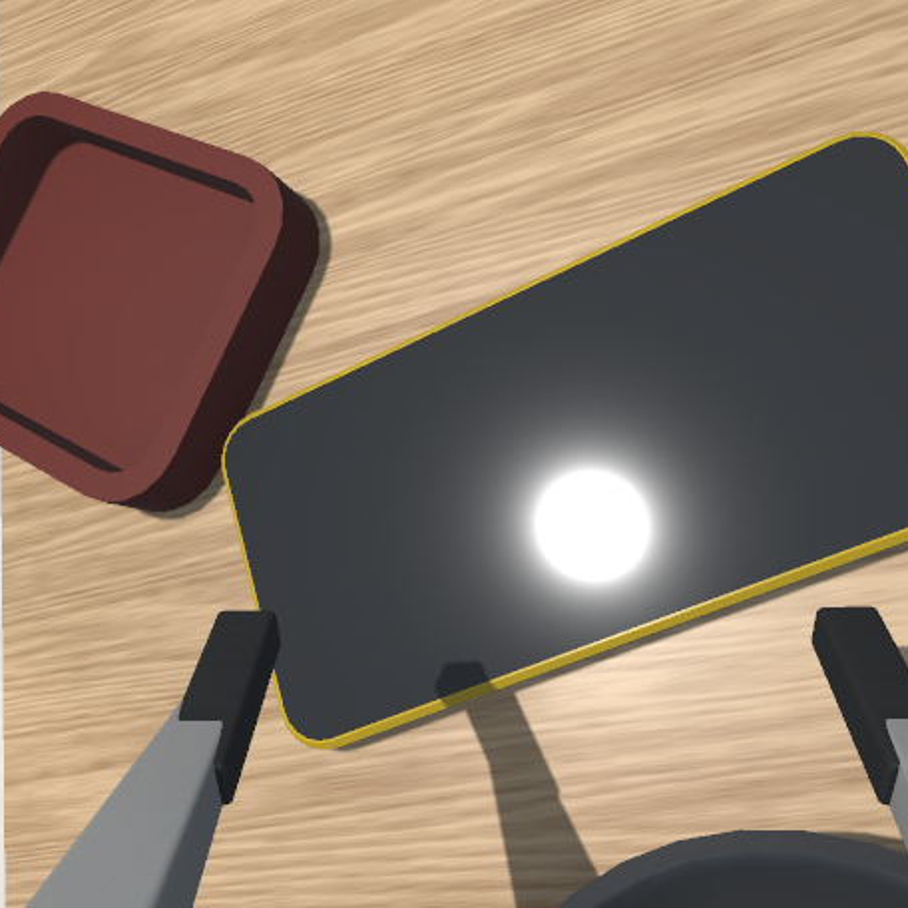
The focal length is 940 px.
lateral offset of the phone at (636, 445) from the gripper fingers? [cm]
right: 2.0
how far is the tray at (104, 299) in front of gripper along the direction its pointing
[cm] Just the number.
12.1
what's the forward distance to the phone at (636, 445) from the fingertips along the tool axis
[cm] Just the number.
5.2
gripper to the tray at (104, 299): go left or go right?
left
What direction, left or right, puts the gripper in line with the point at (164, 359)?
left
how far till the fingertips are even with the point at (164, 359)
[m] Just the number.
0.104
